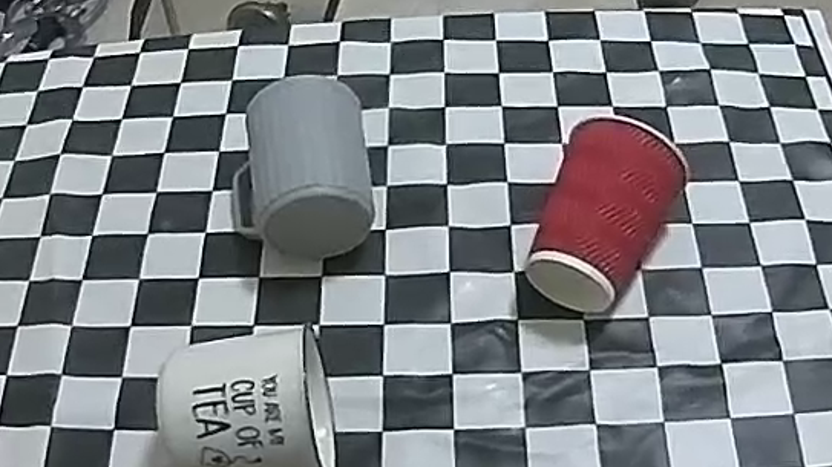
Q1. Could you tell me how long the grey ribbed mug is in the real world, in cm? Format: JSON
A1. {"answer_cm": 12.7}

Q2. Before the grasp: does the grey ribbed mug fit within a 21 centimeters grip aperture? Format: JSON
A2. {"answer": true}

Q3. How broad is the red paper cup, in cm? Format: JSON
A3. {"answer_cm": 7.5}

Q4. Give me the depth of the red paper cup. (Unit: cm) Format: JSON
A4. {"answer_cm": 61.4}

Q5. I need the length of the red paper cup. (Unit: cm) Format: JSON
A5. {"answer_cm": 13.1}

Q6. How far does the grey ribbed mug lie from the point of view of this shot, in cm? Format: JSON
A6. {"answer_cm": 60.6}

